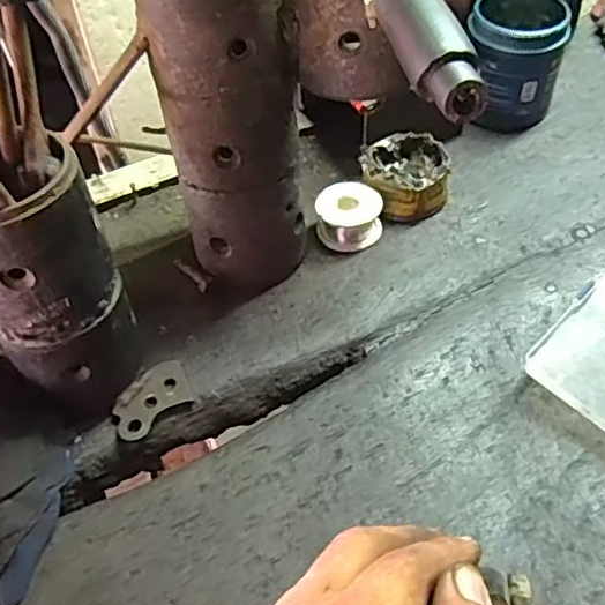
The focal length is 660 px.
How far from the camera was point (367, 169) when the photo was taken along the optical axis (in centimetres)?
55.2

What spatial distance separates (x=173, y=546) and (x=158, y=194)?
12.66 inches

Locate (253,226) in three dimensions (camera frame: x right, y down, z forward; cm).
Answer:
(-3.5, -5.5, 47.4)

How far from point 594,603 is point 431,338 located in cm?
19.3

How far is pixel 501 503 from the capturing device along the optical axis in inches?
15.64

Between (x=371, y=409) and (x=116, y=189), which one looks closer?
(x=371, y=409)

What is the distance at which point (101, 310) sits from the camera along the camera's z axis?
0.395m

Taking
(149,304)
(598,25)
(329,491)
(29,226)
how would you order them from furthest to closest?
(598,25), (149,304), (329,491), (29,226)

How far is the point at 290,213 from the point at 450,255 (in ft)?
0.452

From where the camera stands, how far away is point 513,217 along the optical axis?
55.1cm

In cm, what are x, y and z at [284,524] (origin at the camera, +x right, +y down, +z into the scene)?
(-1.0, 13.2, 39.7)

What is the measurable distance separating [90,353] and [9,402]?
6.1 centimetres

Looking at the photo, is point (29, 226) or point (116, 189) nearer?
point (29, 226)

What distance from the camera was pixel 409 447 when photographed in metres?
0.424

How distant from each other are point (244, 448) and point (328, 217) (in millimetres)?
200

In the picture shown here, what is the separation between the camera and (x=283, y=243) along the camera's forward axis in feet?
1.629

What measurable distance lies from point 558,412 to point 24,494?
33.6cm

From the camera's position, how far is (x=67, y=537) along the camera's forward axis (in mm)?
395

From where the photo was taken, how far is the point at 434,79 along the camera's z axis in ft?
0.882

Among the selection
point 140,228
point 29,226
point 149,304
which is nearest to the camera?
point 29,226

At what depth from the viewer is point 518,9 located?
630 mm

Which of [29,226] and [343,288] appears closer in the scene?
[29,226]

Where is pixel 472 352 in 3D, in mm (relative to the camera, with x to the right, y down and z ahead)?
(122, 36, 465)
